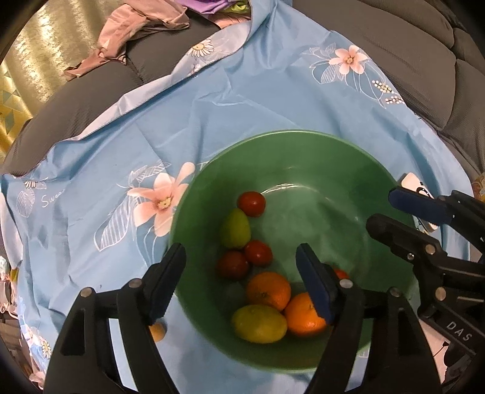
Input: Do you know how wide the green fruit at [235, 228] is, in cm? Leave out the unit.
Output: 3.1
Input: Figure out whether the blue flowered cloth or the small orange fruit at [158, 332] is nearer the camera.
Output: small orange fruit
Input: Need depth of the yellow-green fruit at [259, 324] from the camera. Give it in cm. Leave out the unit.
Output: 10.8
Input: In this picture, how far from the camera is the green bowl, in cm? Leave out the unit.
Output: 18.5
